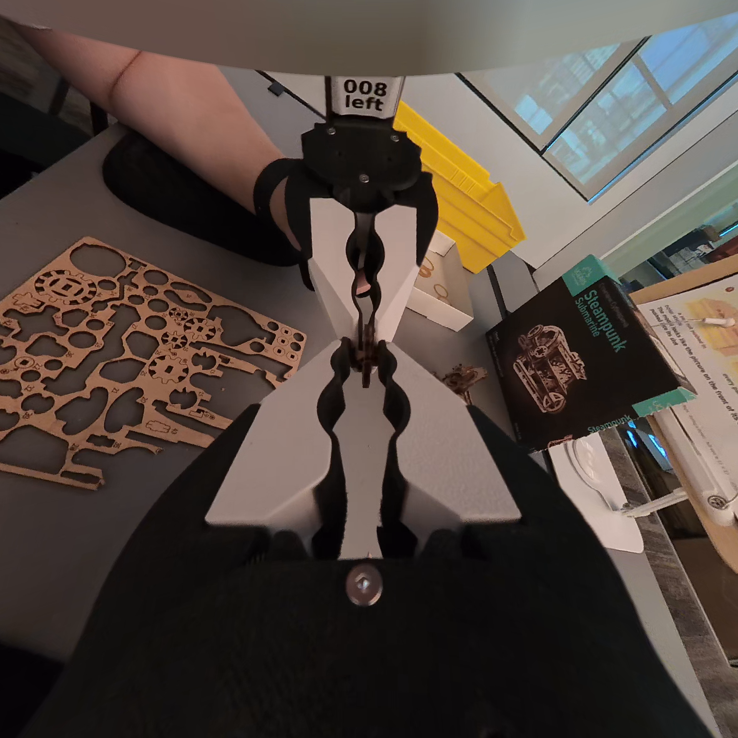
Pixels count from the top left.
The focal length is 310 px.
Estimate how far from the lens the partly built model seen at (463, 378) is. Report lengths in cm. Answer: About 30.8 centimetres.
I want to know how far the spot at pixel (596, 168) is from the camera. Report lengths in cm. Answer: It's 265.1 centimetres away.
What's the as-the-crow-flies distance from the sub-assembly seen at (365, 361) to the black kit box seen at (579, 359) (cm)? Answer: About 32.2 centimetres.
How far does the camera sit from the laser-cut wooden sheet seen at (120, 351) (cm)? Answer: 20.9 centimetres, roughly.
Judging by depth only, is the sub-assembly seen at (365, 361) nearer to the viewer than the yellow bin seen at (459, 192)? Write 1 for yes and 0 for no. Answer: 1
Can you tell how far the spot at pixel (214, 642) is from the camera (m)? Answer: Maybe 0.044 metres.
